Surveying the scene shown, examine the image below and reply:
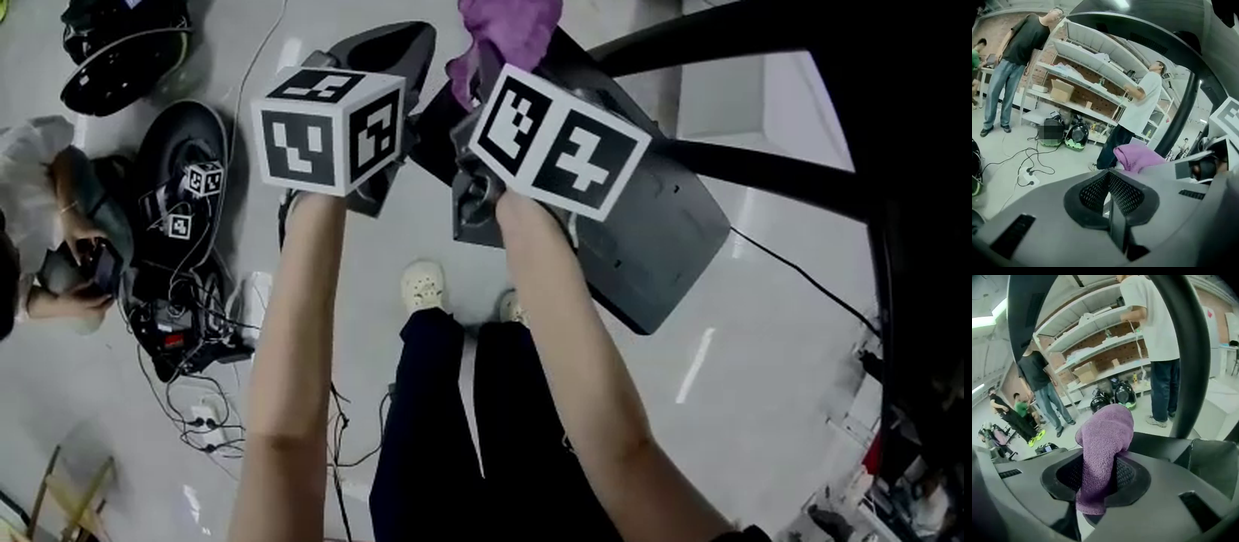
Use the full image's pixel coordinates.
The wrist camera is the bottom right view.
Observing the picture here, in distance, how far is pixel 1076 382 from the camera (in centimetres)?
138.8

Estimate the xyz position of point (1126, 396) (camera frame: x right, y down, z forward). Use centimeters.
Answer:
(29.4, -16.6, 110.7)

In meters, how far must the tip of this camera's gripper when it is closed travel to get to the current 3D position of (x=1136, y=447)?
0.12

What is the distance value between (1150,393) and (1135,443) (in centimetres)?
149.6

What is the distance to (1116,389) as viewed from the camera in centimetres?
121.1

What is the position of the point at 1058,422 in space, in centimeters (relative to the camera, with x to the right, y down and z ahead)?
(-87.8, 26.0, 130.8)

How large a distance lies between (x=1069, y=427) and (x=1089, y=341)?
73.69 inches

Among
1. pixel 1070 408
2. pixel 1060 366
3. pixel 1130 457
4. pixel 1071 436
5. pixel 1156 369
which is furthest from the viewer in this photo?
pixel 1070 408

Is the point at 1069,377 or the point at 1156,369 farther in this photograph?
the point at 1069,377

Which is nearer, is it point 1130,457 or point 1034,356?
point 1130,457

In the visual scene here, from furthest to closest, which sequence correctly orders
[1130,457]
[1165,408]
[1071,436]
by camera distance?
[1071,436]
[1165,408]
[1130,457]

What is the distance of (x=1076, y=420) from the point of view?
1581 mm

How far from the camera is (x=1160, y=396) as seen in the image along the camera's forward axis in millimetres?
630

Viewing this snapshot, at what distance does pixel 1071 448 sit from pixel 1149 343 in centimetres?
142.3

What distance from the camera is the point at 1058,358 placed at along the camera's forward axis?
1594mm

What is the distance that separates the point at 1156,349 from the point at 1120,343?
1.30 m

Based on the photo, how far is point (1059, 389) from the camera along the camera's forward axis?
215.1 centimetres

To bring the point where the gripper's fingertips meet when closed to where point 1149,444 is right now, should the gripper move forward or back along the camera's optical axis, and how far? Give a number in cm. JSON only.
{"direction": "forward", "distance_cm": 6.0}

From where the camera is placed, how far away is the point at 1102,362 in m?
1.66

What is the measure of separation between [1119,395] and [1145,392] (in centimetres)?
71.1

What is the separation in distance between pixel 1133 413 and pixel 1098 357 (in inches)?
55.23

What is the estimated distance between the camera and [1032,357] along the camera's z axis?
764mm

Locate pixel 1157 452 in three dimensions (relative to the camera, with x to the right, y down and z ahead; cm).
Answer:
(11.5, 9.3, 14.3)

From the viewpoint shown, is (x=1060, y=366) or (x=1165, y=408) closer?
(x=1165, y=408)

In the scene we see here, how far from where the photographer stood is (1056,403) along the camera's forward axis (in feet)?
4.06

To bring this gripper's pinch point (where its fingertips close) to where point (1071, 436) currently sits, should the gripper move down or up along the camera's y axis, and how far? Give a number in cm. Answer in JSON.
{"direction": "down", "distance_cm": 42.7}

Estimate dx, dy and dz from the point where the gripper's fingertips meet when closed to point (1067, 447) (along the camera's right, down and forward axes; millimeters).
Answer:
(-541, 542, 923)
